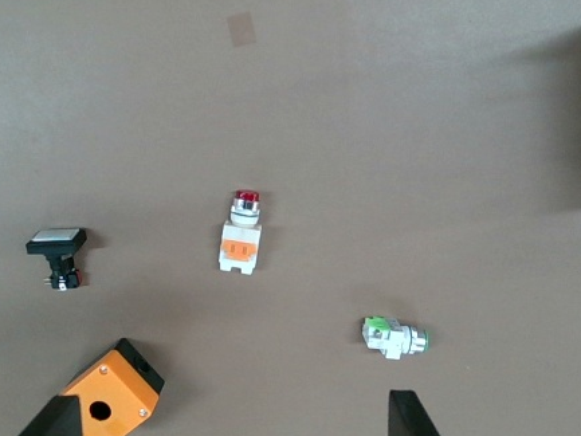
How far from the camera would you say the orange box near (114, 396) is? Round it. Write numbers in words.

fifty centimetres

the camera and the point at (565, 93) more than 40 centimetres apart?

yes

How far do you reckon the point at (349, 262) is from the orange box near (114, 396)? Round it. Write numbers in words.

twenty-seven centimetres

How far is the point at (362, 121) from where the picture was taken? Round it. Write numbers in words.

fifty-two centimetres

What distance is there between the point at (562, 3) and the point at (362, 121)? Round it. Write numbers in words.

twenty-two centimetres

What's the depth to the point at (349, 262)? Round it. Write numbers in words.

fifty-five centimetres

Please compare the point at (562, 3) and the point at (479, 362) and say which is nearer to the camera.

the point at (562, 3)

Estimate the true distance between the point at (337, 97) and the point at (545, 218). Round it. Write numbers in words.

twenty-five centimetres

